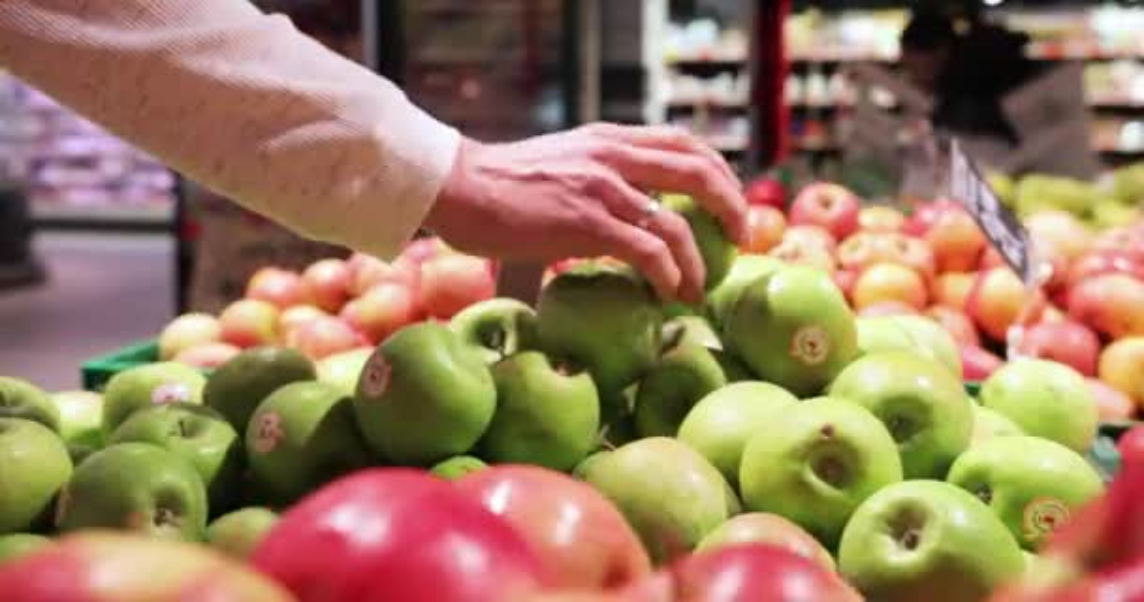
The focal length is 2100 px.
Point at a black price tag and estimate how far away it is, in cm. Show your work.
Pixel: (992, 215)
Edges: (951, 142), (1037, 285)
Span in the image = sqrt((1037 - 951)^2 + (285 - 142)^2) = 167 px
Actual span: about 10.7 cm
Depth = focal length * actual span / span in the image = 2100 * 10.7 / 167 = 134.6 cm
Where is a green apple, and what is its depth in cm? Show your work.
Pixel: (817, 465)
Edges: (740, 490), (892, 441)
Span in the image = sqrt((892 - 740)^2 + (490 - 441)^2) = 160 px
Actual span: about 7.2 cm
Depth = focal length * actual span / span in the image = 2100 * 7.2 / 160 = 94.5 cm
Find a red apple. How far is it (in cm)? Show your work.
Pixel: (563, 523)
Edges: (476, 471), (644, 574)
Span in the image = sqrt((644 - 476)^2 + (574 - 471)^2) = 197 px
Actual span: about 7.3 cm
Depth = focal length * actual span / span in the image = 2100 * 7.3 / 197 = 77.8 cm
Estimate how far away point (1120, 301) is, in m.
1.478
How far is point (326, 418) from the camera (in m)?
0.970
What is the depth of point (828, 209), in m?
1.712
